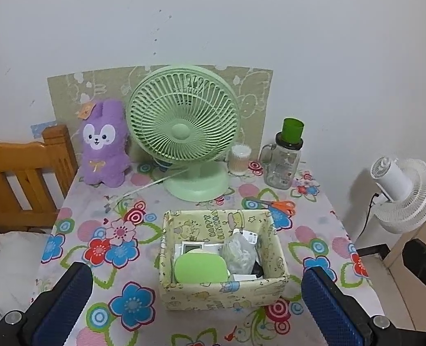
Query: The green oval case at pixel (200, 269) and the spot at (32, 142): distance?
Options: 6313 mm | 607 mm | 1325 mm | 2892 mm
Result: 607 mm
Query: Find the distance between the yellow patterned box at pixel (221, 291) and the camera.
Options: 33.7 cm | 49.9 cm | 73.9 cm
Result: 33.7 cm
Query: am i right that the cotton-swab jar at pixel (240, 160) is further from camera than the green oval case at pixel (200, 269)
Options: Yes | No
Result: Yes
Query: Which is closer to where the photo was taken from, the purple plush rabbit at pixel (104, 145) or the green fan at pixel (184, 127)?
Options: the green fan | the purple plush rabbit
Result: the green fan
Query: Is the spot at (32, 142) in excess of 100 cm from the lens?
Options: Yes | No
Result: No
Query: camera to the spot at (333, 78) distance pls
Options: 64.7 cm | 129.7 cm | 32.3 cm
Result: 64.7 cm
